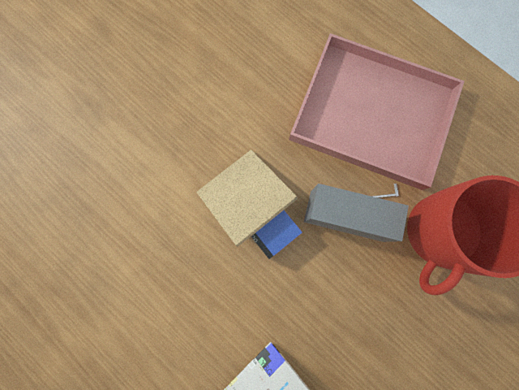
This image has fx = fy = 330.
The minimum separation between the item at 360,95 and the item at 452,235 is 8 millimeters.
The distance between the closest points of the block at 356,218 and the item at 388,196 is 6 millimeters.
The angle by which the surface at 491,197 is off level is 88 deg.
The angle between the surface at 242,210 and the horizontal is 24 deg.
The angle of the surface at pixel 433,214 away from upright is 1 deg.
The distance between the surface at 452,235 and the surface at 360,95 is 213 millimeters.
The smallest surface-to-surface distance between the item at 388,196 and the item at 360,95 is 4 millimeters.
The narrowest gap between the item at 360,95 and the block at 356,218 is 40 millimeters.
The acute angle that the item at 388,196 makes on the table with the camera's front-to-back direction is 83 deg.
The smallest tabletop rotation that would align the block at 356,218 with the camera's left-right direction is 14 deg.
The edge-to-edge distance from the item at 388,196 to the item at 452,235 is 23 millimeters.
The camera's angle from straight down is 9 deg.
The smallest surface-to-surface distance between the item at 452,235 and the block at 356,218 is 21 millimeters.
